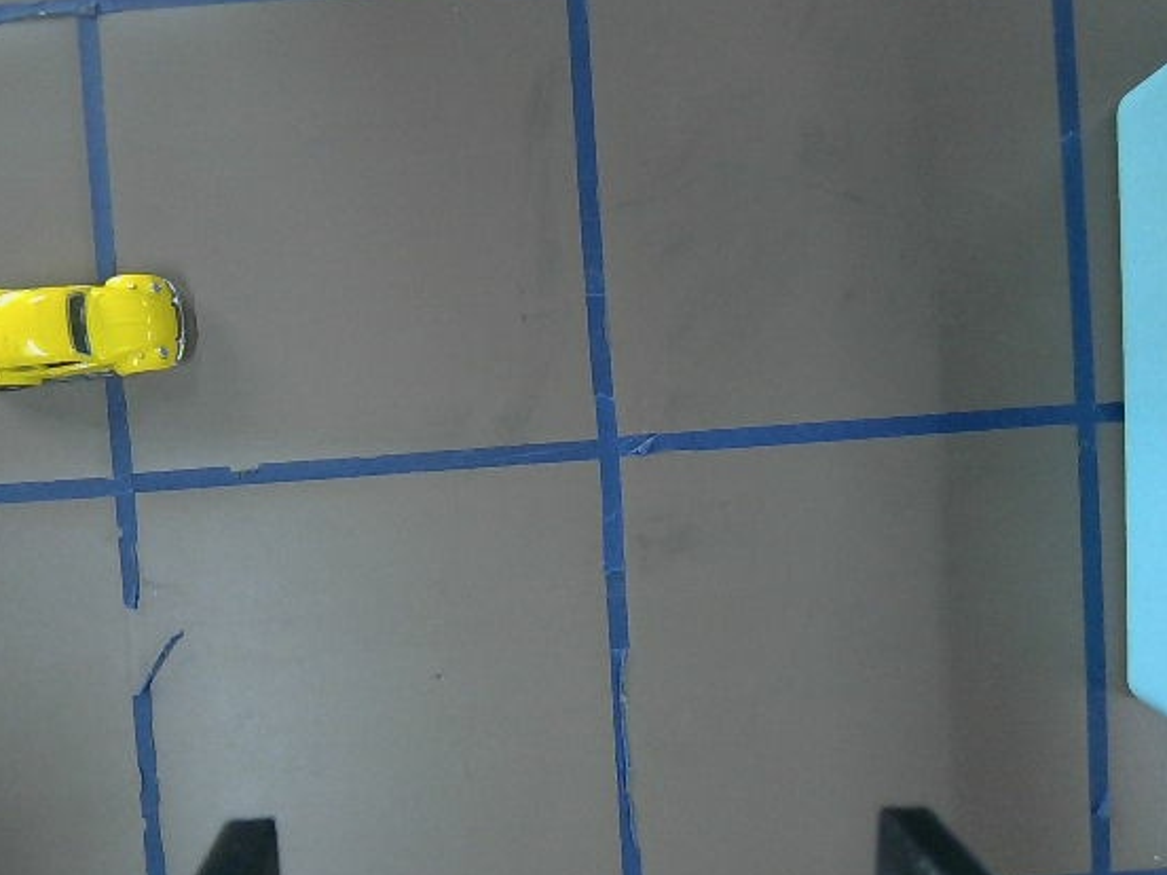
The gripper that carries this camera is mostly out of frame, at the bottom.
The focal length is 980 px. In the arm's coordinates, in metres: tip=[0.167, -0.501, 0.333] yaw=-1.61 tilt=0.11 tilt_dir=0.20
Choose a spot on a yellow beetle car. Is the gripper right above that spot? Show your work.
Yellow beetle car: at (51, 332)
Spot straight below the gripper: (544, 602)
Error right in the picture ≈ -0.229 m
Error up in the picture ≈ 0.135 m
Picture right, in the arm's axes = (cos(yaw), sin(yaw)) = (cos(-1.61), sin(-1.61)) = (-0.039, -0.999)
Picture up, in the arm's axes = (-sin(yaw), cos(yaw)) = (0.999, -0.039)
Move = error right × picture right + error up × picture up = -0.229 × (-0.039, -0.999) + 0.135 × (0.999, -0.039) = (0.144, 0.224) m
Target = tip + move = (0.167, -0.501) + (0.144, 0.224) = (0.311, -0.277) m
Length of the move = √(0.144² + 0.224²) = 0.266 m
Lined up (within 0.02 m)? 0.266 ≥ 0.02, so no
